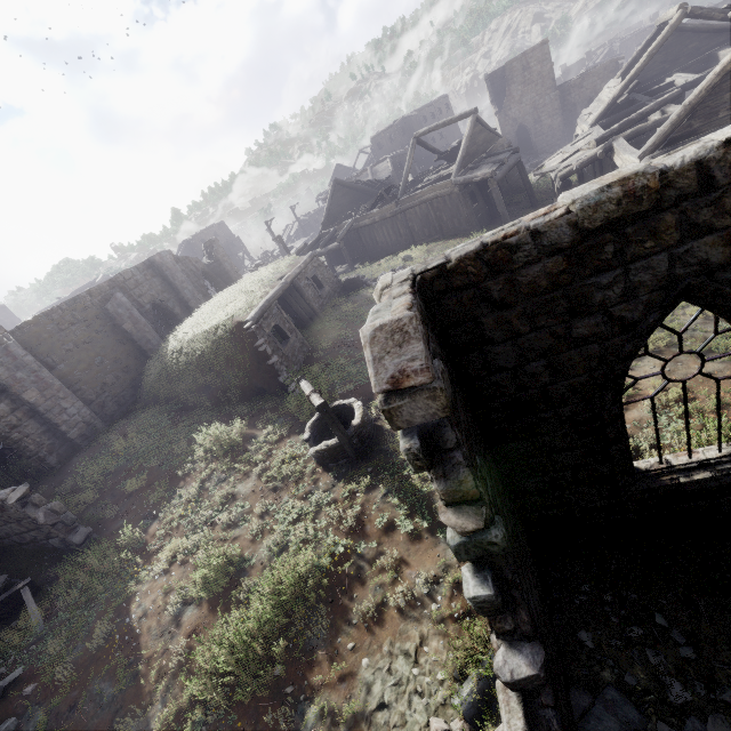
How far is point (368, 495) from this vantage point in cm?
858

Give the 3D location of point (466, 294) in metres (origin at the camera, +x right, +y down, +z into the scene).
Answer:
(1.16, -0.82, 4.19)

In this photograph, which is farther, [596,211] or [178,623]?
[178,623]

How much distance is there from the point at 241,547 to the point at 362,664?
355cm

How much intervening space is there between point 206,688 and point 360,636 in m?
2.59

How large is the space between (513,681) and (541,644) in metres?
0.57

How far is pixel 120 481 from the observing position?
1181cm

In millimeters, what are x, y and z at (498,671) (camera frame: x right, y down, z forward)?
(1249, 2869, 3432)

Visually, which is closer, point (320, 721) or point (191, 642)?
point (320, 721)

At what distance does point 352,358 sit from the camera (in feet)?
47.4

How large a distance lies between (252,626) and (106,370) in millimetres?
14290

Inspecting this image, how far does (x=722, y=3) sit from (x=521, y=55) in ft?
99.0

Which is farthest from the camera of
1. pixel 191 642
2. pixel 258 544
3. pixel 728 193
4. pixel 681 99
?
pixel 681 99

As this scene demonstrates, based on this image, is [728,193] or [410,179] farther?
[410,179]

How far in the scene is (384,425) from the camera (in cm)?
1030

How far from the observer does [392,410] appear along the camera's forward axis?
319 centimetres

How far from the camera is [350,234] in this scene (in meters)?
30.1

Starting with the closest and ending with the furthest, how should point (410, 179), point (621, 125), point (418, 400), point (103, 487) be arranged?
point (418, 400), point (103, 487), point (621, 125), point (410, 179)

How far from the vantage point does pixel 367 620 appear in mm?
6363

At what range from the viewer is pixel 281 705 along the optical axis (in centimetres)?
571

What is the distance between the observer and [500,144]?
26703 mm

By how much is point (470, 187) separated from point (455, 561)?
75.5 feet

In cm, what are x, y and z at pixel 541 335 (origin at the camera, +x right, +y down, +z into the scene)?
(210, -36, 435)
